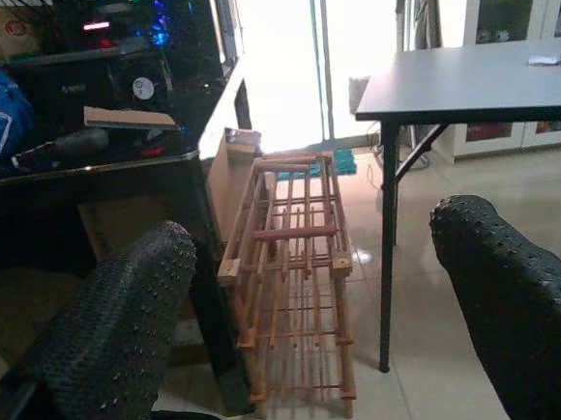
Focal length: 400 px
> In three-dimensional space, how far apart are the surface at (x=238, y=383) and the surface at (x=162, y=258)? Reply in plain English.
Approximately 0.932 m.
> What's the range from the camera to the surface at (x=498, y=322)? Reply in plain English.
0.075 m from the camera.
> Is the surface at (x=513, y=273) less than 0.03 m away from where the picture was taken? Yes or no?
No
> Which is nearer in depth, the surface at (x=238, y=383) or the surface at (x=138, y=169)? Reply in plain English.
The surface at (x=138, y=169) is closer.
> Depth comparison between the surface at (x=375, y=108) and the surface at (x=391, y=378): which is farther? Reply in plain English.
It's the surface at (x=391, y=378).
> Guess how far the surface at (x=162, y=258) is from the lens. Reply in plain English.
Maybe 0.085 m.
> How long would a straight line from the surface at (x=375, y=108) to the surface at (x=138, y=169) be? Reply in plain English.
0.441 m or so.
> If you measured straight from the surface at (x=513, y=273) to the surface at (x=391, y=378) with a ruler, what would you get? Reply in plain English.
Close to 1.059 m.
